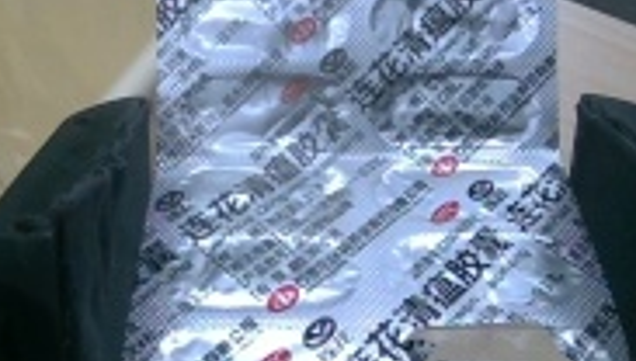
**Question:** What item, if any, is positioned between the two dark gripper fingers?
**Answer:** A foil blister pack

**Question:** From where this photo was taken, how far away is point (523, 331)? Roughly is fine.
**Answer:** 0.08m.

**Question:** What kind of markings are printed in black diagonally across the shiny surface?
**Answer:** Chinese characters

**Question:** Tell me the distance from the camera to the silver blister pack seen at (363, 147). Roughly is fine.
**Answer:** 0.09m.

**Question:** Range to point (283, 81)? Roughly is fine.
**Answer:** 0.09m.

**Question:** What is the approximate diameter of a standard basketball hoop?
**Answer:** About 46 centimetres (18 inches)

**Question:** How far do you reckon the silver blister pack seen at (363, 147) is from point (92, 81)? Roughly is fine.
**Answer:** 0.20m.

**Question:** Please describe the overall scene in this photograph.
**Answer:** A silver foil blister pack printed with black Chinese text and small red oval marks fills the middle of the view. Dark gripper fingers appear on its left and right sides. A light tan surface is visible behind them.

